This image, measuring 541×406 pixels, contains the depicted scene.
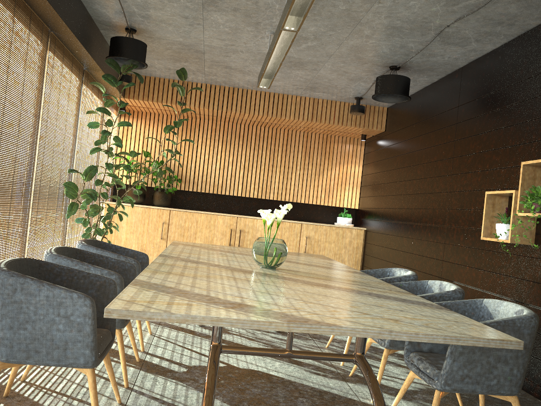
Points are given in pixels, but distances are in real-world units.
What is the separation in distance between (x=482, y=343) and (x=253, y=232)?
7170mm

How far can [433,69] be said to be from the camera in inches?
261

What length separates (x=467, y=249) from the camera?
578 centimetres

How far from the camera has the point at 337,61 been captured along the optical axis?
6704 mm

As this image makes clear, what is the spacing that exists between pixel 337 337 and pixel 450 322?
11.5 ft

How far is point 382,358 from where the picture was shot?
394 centimetres

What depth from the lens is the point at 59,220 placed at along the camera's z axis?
20.7 ft

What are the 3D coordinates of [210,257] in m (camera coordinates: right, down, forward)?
(-0.53, 0.48, 4.40)

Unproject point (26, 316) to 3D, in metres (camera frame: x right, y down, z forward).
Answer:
(-1.32, 0.61, 2.67)

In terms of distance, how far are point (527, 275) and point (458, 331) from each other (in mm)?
2850

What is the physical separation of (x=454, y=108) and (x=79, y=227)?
5.54 metres

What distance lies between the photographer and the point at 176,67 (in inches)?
306

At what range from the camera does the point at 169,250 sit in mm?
4668

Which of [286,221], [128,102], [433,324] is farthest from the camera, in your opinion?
[286,221]

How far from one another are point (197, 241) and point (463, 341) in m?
7.28

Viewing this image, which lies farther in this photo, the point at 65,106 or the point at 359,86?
the point at 359,86

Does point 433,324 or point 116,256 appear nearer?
point 433,324

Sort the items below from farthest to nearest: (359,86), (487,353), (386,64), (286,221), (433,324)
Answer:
1. (286,221)
2. (359,86)
3. (386,64)
4. (487,353)
5. (433,324)

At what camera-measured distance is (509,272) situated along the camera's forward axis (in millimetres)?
4945

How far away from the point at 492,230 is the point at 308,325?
3.66 meters

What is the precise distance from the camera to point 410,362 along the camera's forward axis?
3437 millimetres

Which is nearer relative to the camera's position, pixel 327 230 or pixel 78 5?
pixel 78 5

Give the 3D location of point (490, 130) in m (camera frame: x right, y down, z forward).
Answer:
(2.45, -0.81, 5.57)
